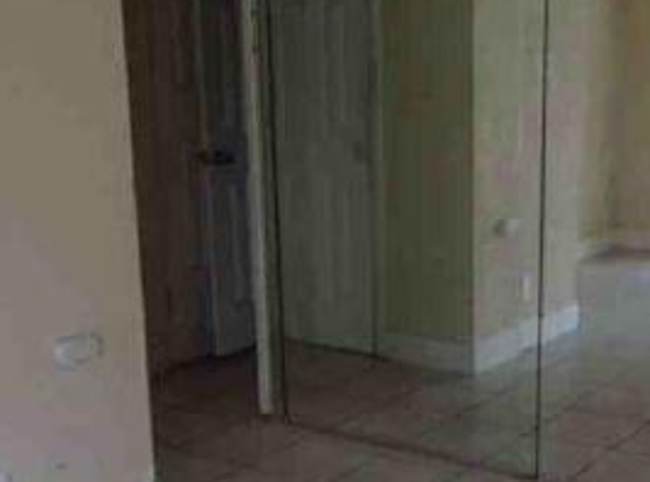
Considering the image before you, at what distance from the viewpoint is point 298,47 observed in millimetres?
4360

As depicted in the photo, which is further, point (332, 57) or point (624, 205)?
point (332, 57)

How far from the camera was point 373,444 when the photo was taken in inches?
155

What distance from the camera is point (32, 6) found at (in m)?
2.80

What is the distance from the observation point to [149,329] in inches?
187

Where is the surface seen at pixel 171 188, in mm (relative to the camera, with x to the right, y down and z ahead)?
(-642, -215, 4779)

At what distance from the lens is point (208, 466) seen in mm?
3760

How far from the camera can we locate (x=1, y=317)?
278cm

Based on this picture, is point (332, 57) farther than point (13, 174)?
Yes

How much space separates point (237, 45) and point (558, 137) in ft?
5.58

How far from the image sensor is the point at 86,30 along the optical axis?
2.93 meters

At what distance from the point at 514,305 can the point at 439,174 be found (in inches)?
23.7

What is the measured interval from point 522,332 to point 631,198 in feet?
2.25

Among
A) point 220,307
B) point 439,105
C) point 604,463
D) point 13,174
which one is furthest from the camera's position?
point 220,307

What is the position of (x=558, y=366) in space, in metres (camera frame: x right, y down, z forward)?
(0.84, 0.45, 3.89)

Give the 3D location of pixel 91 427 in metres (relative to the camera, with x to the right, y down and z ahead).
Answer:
(-0.64, 0.51, 3.05)

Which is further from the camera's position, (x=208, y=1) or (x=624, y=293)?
(x=208, y=1)

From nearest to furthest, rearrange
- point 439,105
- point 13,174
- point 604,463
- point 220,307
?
point 13,174 < point 604,463 < point 439,105 < point 220,307

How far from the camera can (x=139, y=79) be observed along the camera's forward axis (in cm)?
460

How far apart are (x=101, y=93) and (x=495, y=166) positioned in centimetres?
162

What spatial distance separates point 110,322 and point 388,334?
64.8 inches

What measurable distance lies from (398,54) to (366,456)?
156cm

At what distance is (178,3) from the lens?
15.5 ft
